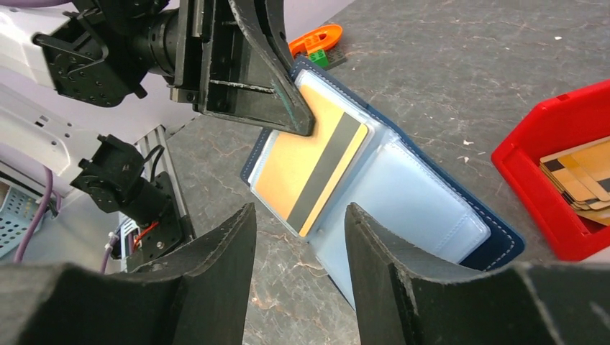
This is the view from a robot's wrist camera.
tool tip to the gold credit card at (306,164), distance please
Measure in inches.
I'd put it at 2.0 in.
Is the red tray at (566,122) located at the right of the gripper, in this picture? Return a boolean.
true
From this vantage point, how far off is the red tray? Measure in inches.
Depth: 10.6 in.
